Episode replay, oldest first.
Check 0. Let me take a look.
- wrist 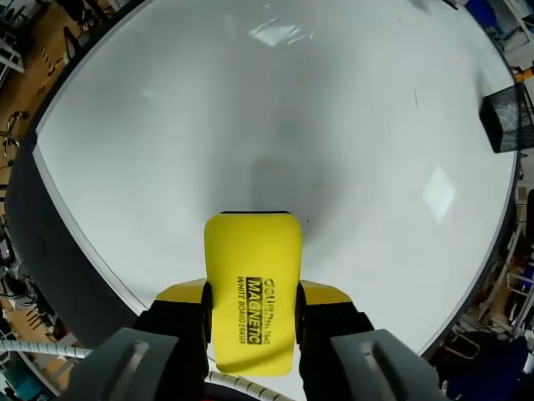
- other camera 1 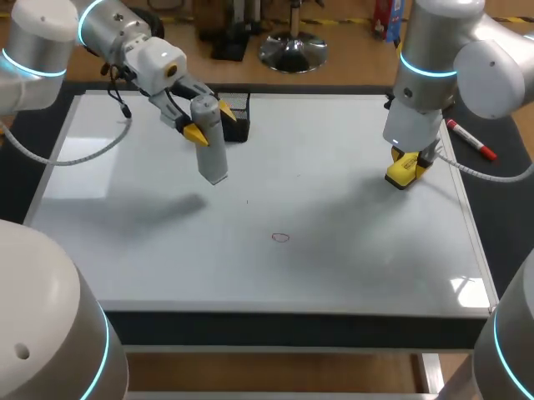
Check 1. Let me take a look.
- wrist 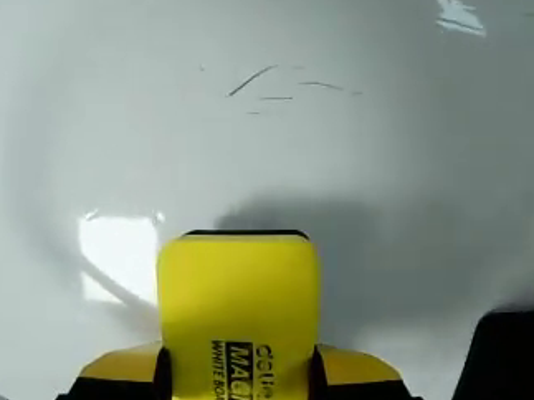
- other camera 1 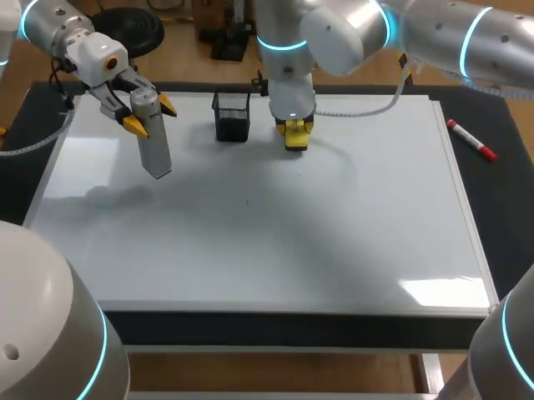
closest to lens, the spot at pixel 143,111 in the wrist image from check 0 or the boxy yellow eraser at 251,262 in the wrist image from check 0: the boxy yellow eraser at 251,262 in the wrist image from check 0
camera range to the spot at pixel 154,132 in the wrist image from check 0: 15.1 centimeters
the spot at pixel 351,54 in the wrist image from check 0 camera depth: 15.7 centimeters
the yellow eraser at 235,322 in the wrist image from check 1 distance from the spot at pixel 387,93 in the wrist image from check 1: 11.0 centimeters
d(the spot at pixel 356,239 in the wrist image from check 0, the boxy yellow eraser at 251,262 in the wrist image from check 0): 10.7 centimeters
